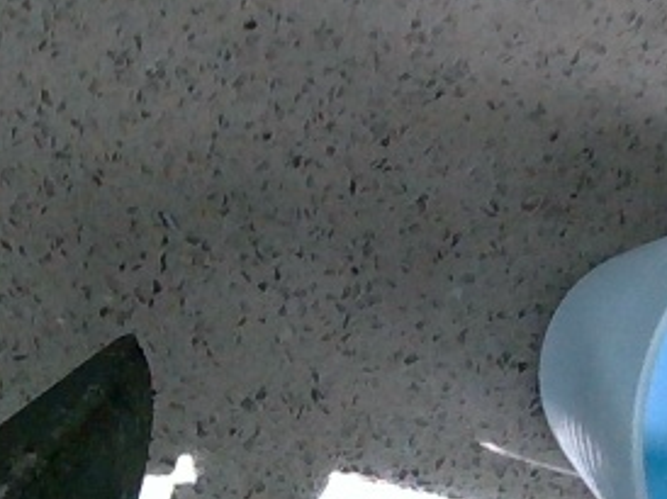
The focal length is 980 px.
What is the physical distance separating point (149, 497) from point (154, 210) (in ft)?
0.196

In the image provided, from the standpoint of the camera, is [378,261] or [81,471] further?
[378,261]

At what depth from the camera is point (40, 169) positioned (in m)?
0.209

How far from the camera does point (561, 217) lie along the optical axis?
0.220m

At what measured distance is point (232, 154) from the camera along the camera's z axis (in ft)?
0.699

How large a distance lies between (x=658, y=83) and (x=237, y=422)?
124mm

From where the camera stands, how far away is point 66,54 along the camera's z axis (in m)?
0.211

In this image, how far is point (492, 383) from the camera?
21.8 cm

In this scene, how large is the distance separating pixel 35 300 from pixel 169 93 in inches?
2.00

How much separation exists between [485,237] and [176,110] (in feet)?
0.240

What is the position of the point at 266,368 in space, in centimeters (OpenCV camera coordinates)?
(-1.4, 2.5, 21.3)

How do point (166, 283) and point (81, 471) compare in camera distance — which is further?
point (166, 283)

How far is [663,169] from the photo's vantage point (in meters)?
0.223

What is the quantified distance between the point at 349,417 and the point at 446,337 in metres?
0.028

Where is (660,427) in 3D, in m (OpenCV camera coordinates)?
(0.075, 0.041, 0.216)

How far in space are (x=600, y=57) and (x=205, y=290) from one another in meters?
0.105

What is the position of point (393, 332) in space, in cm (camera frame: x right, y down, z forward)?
(1.4, 1.8, 21.6)

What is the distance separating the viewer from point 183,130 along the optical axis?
0.212m

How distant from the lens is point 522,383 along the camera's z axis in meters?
0.219

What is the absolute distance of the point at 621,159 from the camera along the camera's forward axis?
0.222 metres
